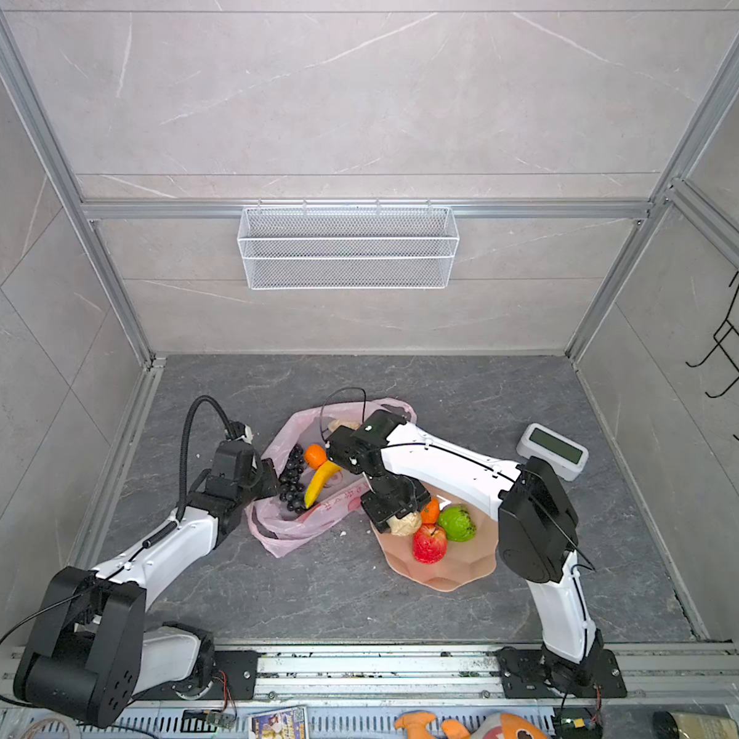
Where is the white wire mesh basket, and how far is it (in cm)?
(278, 252), 90.1 cm
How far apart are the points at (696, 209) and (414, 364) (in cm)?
65.3
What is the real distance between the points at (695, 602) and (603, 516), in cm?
21.3
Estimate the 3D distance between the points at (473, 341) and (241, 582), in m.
0.845
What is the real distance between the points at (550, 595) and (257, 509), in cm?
50.2
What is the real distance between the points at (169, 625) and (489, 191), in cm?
98.1
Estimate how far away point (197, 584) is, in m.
0.848
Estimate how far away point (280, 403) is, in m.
1.131
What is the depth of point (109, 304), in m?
1.094
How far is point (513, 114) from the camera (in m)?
0.813
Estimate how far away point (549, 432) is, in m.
1.018
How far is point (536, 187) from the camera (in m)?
0.919
